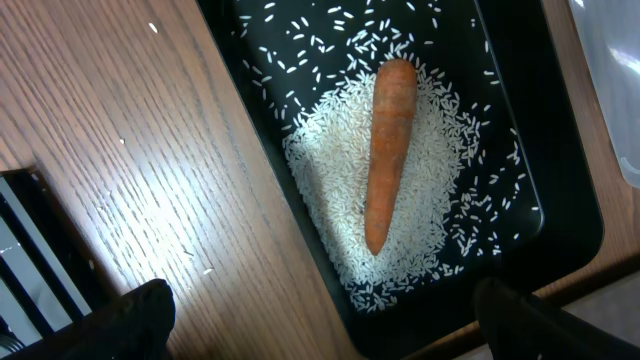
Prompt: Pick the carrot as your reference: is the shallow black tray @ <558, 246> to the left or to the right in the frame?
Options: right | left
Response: right

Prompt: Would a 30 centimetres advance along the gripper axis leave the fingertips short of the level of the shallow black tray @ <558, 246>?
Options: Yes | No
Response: No

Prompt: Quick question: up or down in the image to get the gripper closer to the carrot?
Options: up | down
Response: up

